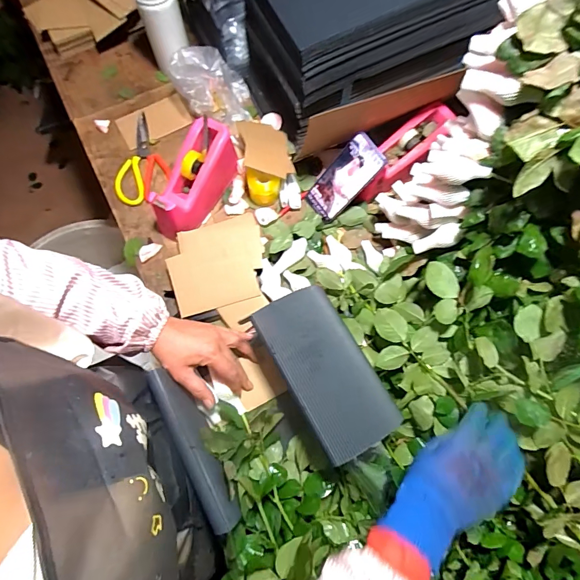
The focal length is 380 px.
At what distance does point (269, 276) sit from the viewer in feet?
2.278

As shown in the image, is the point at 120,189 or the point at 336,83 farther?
the point at 120,189

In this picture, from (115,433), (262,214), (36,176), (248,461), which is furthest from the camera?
(36,176)

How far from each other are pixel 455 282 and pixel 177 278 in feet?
1.495

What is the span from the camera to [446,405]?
54.4 centimetres

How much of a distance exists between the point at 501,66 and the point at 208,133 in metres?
0.475

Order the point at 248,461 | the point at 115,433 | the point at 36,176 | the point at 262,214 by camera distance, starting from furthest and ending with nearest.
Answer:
the point at 36,176 > the point at 262,214 > the point at 248,461 > the point at 115,433

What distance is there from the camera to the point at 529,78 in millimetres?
402

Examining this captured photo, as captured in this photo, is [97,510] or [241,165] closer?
[97,510]

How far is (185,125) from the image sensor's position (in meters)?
0.798

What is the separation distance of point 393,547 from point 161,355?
0.355 metres

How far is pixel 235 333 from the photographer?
1.918 feet

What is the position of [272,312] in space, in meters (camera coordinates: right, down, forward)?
(-0.023, 0.030, 0.502)

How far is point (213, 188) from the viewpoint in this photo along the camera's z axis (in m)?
0.706

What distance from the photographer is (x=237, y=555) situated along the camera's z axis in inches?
19.93

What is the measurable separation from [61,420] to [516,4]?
58.6 cm

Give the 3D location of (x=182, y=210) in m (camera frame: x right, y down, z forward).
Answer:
(-0.188, -0.139, 0.670)

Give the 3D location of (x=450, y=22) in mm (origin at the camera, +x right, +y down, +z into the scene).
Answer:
(266, -442, 635)

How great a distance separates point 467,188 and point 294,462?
46.0 cm

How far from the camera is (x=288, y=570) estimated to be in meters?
0.465

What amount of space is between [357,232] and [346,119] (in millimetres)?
209

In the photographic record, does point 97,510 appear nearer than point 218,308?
Yes

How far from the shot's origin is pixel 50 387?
291 millimetres
